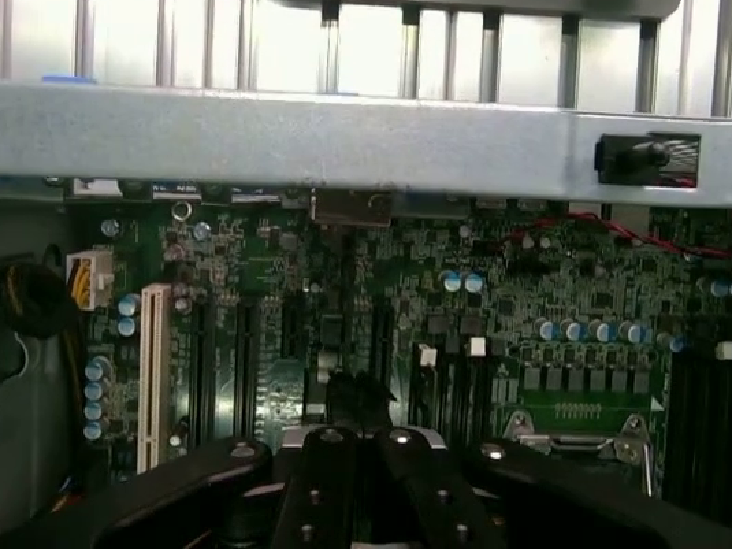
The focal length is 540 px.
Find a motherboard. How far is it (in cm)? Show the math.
Pixel: (515, 319)
Edges: (87, 331), (690, 348)
Span in pixels = √((690 − 87)² + (348 − 331)²) = 603 px
Actual span ≈ 28.0 cm
Depth = focal length × actual span ÷ span in pixels = 540 × 28.0 ÷ 603 = 25.1 cm
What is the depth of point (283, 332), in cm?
24.6
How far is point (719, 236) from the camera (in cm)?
25.2
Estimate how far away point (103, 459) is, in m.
0.24
